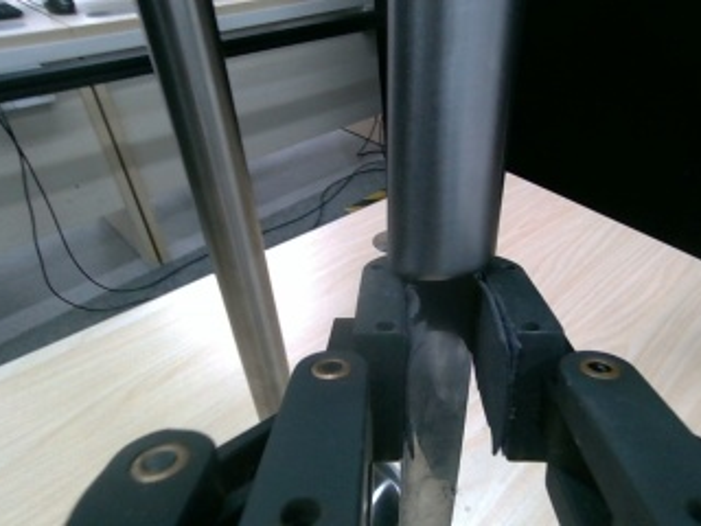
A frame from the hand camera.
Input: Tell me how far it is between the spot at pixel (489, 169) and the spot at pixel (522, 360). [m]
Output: They're about 0.034 m apart.
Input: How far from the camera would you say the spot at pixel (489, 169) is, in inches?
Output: I'd estimate 3.3 in.
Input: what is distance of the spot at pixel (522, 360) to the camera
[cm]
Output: I'd say 7.5 cm.
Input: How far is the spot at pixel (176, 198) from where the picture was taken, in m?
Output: 1.744 m.
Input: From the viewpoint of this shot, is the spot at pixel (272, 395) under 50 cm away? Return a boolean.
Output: true
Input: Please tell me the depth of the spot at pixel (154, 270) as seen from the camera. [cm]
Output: It's 162.7 cm away.
